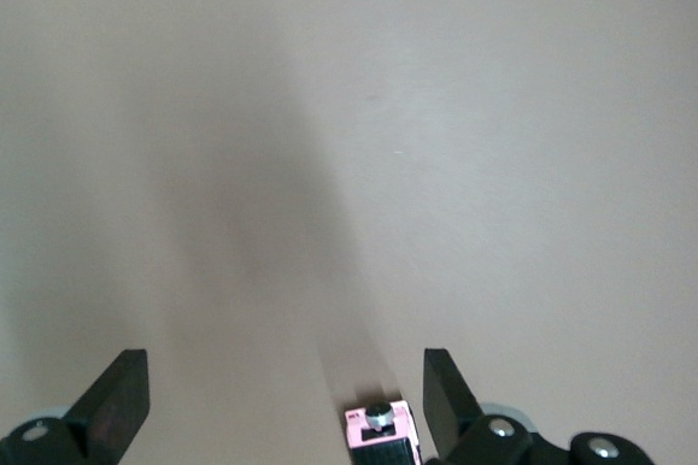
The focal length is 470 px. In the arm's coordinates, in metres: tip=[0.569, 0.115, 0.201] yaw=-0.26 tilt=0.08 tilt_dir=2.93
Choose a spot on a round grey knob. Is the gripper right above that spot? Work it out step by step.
Round grey knob: at (380, 416)
Going straight down, the gripper lands at: (323, 239)
Gap right in the image ~ 0.041 m
Gap up in the image ~ -0.127 m
Image right, in the arm's axes = (cos(yaw), sin(yaw)) = (cos(-0.26), sin(-0.26)) = (0.966, -0.257)
Image up, in the arm's axes = (-sin(yaw), cos(yaw)) = (0.257, 0.966)
Move = gap right * image right + gap up * image up = 0.041 * (0.966, -0.257) + (-0.127) * (0.257, 0.966) = (0.007, -0.133) m
Goal = tip + move = (0.569, 0.115) + (0.007, -0.133) = (0.576, -0.018) m
Length of the move = sqrt(0.007**2 + (-0.133)**2) = 0.133 m
Lined up (within 0.02 m)? 0.133 >= 0.02, so no
